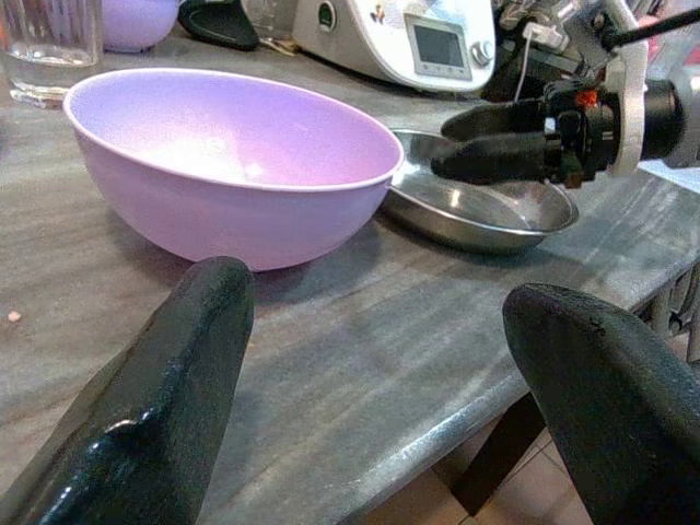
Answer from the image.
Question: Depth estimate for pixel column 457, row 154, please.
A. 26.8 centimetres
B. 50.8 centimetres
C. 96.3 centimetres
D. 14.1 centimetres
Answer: A.

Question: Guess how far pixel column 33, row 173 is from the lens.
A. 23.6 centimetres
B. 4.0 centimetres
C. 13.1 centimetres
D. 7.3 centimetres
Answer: A.

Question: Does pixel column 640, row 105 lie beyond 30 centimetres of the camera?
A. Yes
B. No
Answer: B.

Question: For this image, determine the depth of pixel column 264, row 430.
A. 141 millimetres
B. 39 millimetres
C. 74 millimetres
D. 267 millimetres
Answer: A.

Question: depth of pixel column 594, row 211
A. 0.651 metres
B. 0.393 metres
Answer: B.

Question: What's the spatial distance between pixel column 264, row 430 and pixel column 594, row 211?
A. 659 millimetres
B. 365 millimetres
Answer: B.

